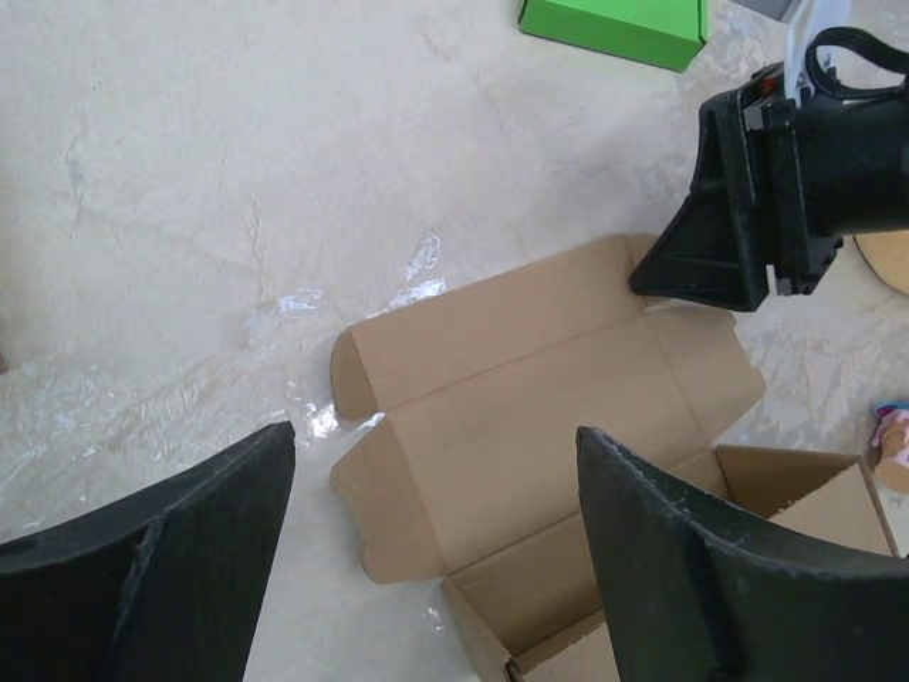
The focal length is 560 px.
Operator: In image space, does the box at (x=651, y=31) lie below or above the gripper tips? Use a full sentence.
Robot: The box at (x=651, y=31) appears above the gripper tips in the picture.
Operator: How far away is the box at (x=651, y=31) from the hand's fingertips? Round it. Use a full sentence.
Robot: From the fingertips, the distance to the box at (x=651, y=31) comes to 35 centimetres.
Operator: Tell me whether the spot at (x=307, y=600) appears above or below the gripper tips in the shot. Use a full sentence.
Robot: In the shot, the spot at (x=307, y=600) is below the gripper tips.
